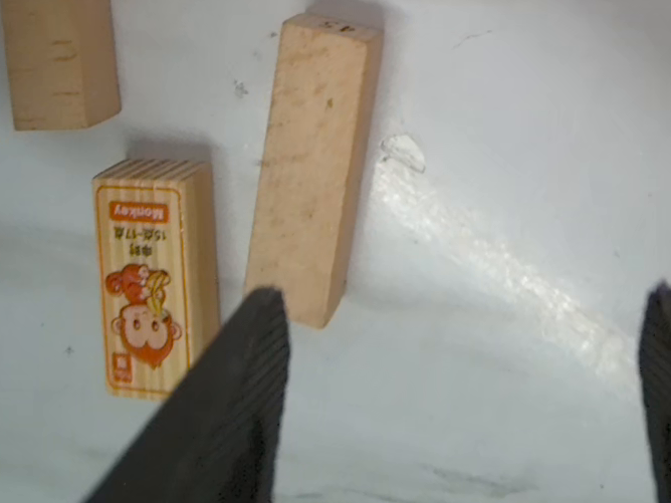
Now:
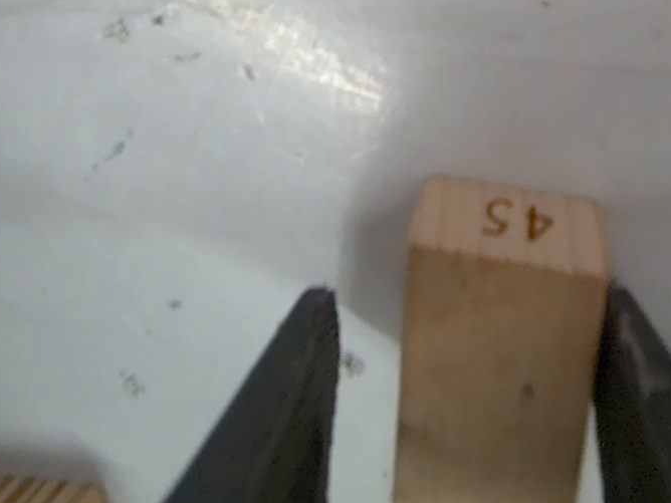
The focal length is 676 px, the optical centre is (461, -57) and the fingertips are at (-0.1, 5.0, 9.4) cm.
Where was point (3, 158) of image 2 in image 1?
out of view
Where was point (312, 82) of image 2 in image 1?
out of view
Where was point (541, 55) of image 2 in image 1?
out of view
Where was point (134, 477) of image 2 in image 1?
[232, 153]
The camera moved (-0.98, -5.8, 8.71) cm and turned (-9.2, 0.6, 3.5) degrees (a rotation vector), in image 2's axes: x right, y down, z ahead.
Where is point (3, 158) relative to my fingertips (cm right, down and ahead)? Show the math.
In image 1: out of view, so can't triangulate
Depth ≈ 10.7 cm
Right of the camera ≈ -7.3 cm
Down from the camera ≈ 3.2 cm
From the fingertips = (right, down, depth) − fingertips = (-7.3, 3.2, 10.7) − (-0.1, 5.0, 9.4) = (-7.2, -1.8, 1.3) cm
Between the fingers? no
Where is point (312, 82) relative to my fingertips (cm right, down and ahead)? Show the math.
In image 1: out of view, so can't triangulate
Depth ≈ 9.6 cm
Right of the camera = (x − centre x) × depth / focal length = (312 − 461) × 9.6 / 676 = -2.1 cm
Down from the camera = (y − centre y) × depth / focal length = (82 − (-57)) × 9.6 / 676 = 2.0 cm
From the fingertips = (right, down, depth) − fingertips = (-2.1, 2.0, 9.6) − (-0.1, 5.0, 9.4) = (-2.0, -3.0, 0.2) cm
Between the fingers? no
